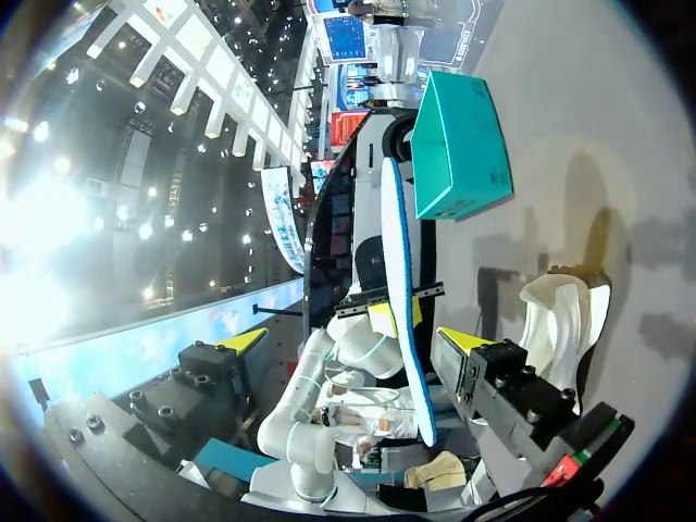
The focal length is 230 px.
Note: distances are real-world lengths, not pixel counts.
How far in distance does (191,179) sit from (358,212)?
484.5 cm

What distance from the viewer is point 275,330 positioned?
7284 millimetres

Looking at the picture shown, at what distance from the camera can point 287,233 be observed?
7223 millimetres

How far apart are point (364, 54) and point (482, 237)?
7.931m

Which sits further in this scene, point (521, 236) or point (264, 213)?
point (264, 213)

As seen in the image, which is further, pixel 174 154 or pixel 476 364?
pixel 174 154

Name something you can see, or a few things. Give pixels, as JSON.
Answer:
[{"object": "shoe", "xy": [561, 317]}, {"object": "insole", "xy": [397, 295]}]

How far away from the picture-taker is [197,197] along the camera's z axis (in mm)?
4918

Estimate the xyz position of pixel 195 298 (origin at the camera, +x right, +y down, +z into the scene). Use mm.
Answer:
(-4104, 1233, 4896)

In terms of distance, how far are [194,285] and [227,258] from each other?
143.1cm

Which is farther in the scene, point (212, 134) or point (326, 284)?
point (212, 134)

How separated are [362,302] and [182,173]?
6.253 m

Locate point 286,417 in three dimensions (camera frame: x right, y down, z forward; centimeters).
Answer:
(-16.7, 41.6, 45.1)

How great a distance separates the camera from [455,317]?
2.344 ft

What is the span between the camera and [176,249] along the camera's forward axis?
4.412 metres

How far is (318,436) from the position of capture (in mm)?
407

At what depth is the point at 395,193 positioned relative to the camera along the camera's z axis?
0.459ft

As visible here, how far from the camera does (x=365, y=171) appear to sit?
2.715 metres
